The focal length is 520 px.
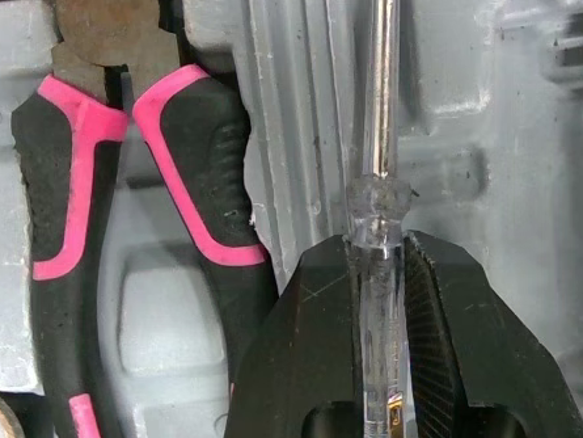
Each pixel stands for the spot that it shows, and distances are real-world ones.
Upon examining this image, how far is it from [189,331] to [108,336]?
0.75 inches

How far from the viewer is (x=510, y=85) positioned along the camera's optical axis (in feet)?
0.354

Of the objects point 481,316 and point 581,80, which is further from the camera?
point 581,80

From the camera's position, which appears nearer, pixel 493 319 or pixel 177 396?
pixel 493 319

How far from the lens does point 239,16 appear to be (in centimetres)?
10.6

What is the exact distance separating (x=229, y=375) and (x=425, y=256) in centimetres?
5.6

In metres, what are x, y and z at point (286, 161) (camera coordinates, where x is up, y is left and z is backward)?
(0.012, 0.001, -0.109)

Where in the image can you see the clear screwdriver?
[379,64]

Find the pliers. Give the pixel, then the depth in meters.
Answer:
[104,32], 0.107 meters

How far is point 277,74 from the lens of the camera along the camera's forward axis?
107 mm

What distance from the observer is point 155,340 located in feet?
0.397

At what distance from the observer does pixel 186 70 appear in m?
0.107

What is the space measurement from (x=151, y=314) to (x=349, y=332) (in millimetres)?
66

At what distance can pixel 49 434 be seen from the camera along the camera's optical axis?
0.419ft

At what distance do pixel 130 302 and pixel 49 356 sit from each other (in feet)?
0.067

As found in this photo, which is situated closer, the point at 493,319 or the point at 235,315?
the point at 493,319

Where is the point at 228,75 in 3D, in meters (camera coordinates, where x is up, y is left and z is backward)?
(0.031, 0.013, -0.109)

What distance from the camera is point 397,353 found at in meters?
0.098

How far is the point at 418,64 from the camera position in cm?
10.6
